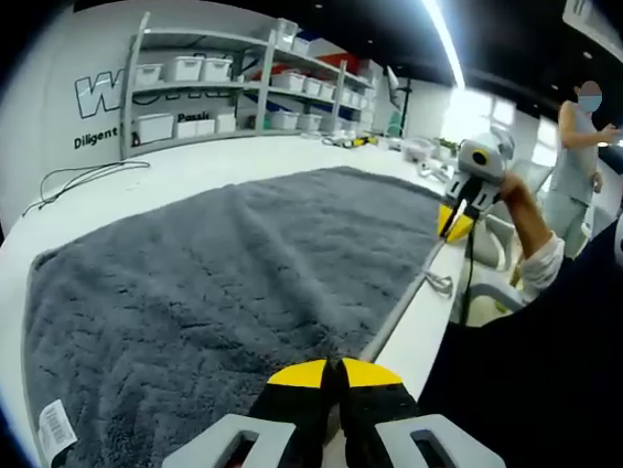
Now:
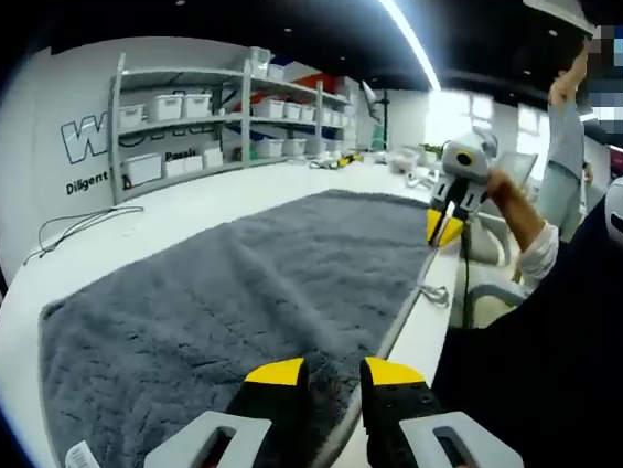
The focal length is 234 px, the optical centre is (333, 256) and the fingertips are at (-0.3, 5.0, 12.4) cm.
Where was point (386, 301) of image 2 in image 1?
[390, 282]
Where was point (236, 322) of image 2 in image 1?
[234, 285]
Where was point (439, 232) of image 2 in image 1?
[449, 227]
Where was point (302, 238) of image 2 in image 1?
[310, 209]
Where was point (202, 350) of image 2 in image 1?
[194, 311]
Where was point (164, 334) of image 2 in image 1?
[156, 291]
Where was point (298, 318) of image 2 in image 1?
[299, 286]
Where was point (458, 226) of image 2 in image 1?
[467, 225]
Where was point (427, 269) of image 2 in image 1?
[433, 257]
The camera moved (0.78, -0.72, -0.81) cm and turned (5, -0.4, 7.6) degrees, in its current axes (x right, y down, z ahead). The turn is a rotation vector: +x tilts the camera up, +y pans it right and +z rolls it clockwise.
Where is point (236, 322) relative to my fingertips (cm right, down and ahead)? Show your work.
Match in image 1: (234, 285)
Lens distortion: small
With the camera's turn undone = (234, 285) rotated by (-5, 0.4, -7.6) degrees = (240, 319)
Parallax in x = 240 - 236 = 4 px, too small to triangulate
Estimated depth ≈ 17.2 cm
Right of the camera ≈ -7.8 cm
Down from the camera ≈ 5.3 cm
Offset = (right, down, depth) - fingertips = (-7.8, 5.3, 17.2) - (-0.3, 5.0, 12.4) = (-7.5, 0.3, 4.8) cm
If I closed now, would that point be between the fingertips? no
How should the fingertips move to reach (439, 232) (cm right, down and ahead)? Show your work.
Match in image 1: (449, 227)
Lens distortion: small
With the camera's turn undone = (449, 227) rotated by (-5, 0.4, -7.6) degrees = (446, 232)
Parallax in x = 446 - 439 = 7 px, too small to triangulate
Estimated depth ≈ 32.0 cm
Right of the camera ≈ 15.7 cm
Down from the camera ≈ -3.6 cm
Offset = (right, down, depth) - fingertips = (15.7, -3.6, 32.0) - (-0.3, 5.0, 12.4) = (16.0, -8.6, 19.6) cm
If I closed now, would that point be between the fingertips? no
